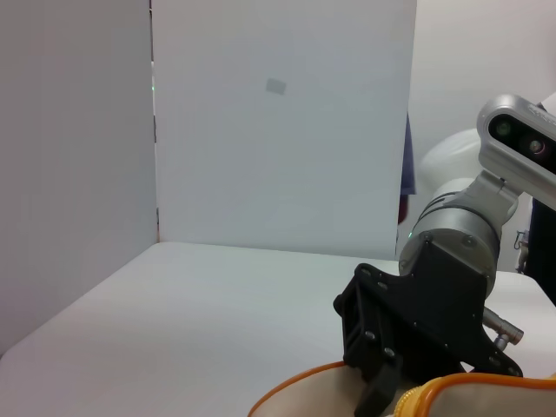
**Question:** Compute the norm of the vector from the point at (130, 196) to the grey partition wall at (70, 156). Answer in cm. No need to be exact.
**Answer:** 18 cm.

**Question:** Which one is closer up, the grey partition wall at (70, 156) or the point at (321, 261)?
**Answer:** The grey partition wall at (70, 156).

**Question:** In the actual world, the point at (173, 44) is how far from the point at (140, 275)? Answer in cm. No need to be exact.
**Answer:** 37 cm.

**Question:** Give me the range from the camera to the point at (140, 275). Answer in cm. No need to be exact.
**Answer:** 78 cm.

